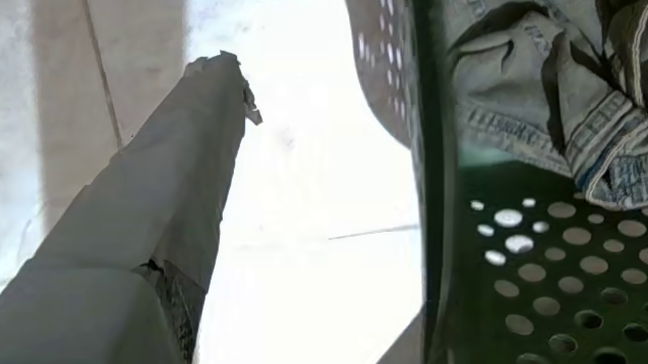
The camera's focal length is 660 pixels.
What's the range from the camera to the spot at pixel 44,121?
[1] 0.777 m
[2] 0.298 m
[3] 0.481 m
3

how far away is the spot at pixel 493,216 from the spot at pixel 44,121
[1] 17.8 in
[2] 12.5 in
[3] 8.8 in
2

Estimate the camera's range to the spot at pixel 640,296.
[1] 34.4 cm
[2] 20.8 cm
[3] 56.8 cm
1

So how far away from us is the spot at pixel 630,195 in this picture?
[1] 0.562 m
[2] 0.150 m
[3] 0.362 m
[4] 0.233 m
3

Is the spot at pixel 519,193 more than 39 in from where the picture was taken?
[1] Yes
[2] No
2

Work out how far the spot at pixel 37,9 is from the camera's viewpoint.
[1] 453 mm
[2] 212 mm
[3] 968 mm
1

